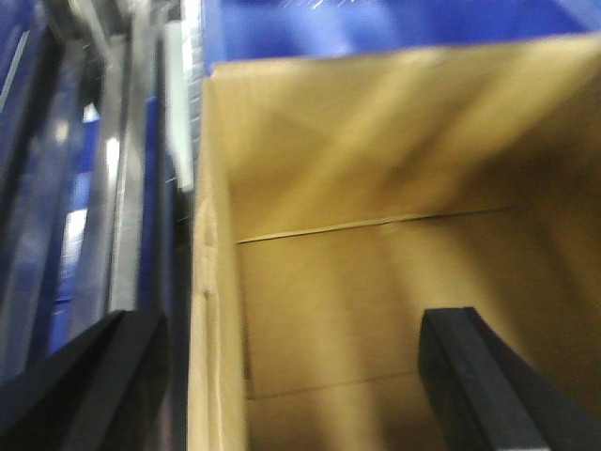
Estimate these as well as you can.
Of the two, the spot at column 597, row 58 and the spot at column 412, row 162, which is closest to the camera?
the spot at column 597, row 58
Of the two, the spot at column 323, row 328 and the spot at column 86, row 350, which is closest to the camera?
the spot at column 86, row 350
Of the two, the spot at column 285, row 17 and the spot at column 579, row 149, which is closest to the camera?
the spot at column 579, row 149
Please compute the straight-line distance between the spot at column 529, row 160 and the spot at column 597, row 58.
approx. 115 millimeters
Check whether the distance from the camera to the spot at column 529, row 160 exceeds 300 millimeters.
yes
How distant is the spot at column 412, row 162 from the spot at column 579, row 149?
approx. 144 millimeters
